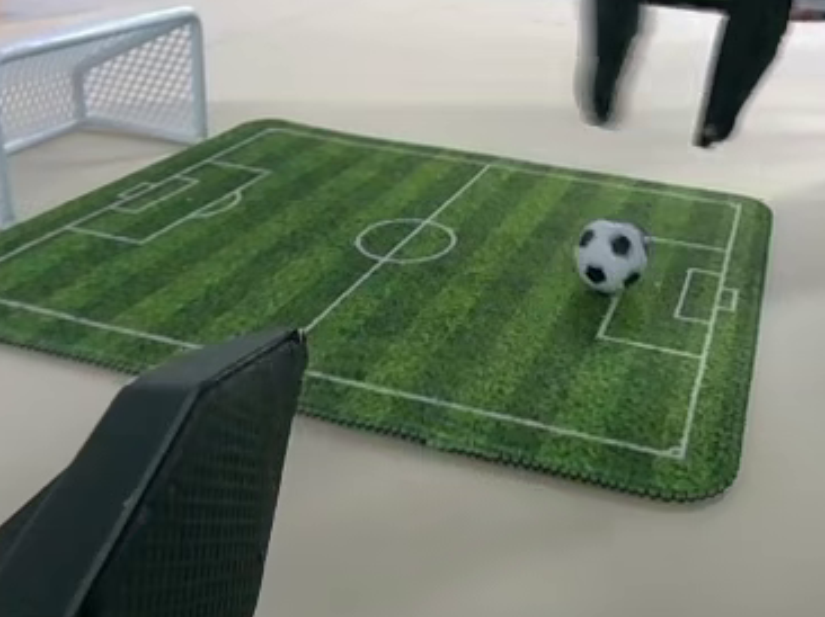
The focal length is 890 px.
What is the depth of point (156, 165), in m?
0.334
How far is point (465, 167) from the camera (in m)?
0.359
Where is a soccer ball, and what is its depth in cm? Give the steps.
Position in the image: (611, 253)
Edges: (575, 257), (648, 257)
Size in pixels = 648 − 575 = 73 px
Real size ≈ 2.2 cm
Distance from the camera = focal length × real size ÷ size in pixels = 890 × 2.2 ÷ 73 = 26.8 cm
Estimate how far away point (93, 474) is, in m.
0.065
